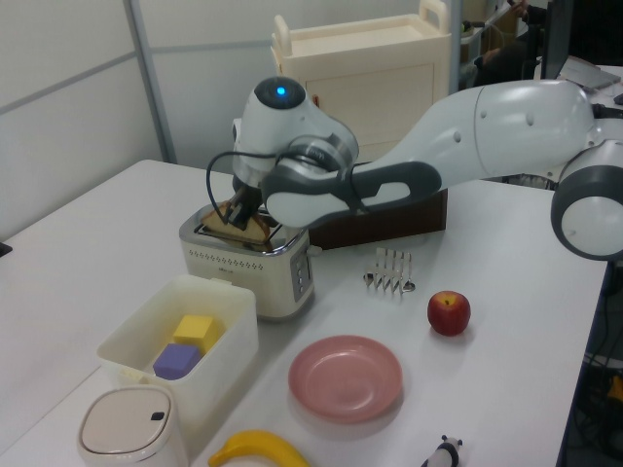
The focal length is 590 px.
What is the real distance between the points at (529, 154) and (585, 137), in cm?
6.0
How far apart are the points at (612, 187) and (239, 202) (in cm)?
59.0
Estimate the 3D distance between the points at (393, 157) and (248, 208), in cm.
37.5
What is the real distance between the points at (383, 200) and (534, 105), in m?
0.209
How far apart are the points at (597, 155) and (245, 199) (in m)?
0.546
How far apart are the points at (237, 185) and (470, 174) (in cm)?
41.0
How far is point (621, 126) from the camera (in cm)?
67.1
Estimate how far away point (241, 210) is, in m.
1.008
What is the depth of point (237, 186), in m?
0.978
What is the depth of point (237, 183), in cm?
97.3
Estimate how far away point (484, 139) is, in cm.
67.2
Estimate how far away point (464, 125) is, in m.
0.684
